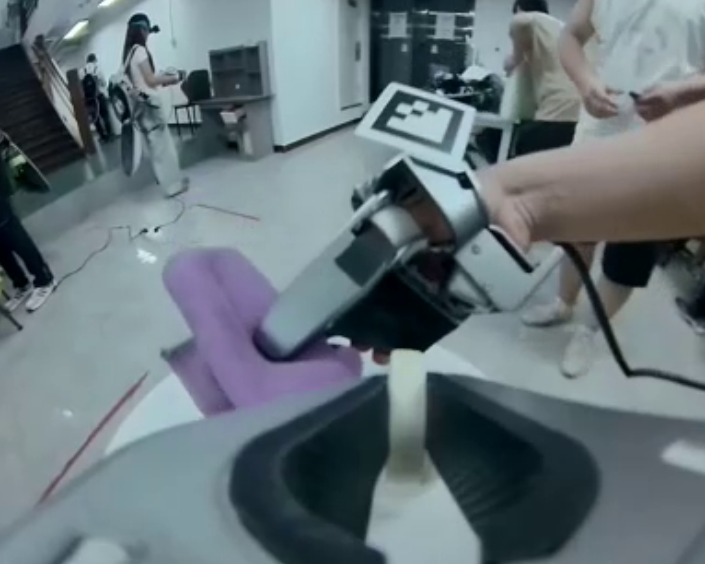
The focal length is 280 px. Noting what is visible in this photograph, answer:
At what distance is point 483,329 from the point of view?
120.6cm

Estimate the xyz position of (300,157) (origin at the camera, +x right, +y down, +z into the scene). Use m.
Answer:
(-0.644, -1.450, 3.100)

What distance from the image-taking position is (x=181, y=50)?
293.9 centimetres

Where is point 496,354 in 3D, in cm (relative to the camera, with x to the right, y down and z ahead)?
(60.7, 33.1, 110.0)

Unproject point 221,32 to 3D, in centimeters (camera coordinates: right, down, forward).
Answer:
(-177.3, -298.3, 256.2)

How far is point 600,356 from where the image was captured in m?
0.988

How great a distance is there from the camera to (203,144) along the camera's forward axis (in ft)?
10.811

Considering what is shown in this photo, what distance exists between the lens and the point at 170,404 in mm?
299

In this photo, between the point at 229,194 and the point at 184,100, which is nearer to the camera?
the point at 229,194

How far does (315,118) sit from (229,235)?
2638mm

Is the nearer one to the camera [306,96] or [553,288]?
[553,288]

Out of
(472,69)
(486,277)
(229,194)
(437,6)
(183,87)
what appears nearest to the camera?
(486,277)

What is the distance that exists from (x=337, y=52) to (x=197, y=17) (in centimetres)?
207.4

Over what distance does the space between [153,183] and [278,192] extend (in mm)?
1690

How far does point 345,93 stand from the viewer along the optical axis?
13.460 ft

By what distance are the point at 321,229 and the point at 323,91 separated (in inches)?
114.30

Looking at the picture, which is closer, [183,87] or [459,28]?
[183,87]

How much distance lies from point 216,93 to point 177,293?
4.270 meters

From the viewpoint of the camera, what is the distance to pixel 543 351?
1074mm

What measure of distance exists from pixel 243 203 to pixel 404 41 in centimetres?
445.7

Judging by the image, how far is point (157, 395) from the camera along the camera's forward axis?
30.6cm

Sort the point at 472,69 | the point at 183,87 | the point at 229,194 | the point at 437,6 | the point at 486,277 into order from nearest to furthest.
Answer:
1. the point at 486,277
2. the point at 472,69
3. the point at 229,194
4. the point at 183,87
5. the point at 437,6

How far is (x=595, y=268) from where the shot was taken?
55.69 inches
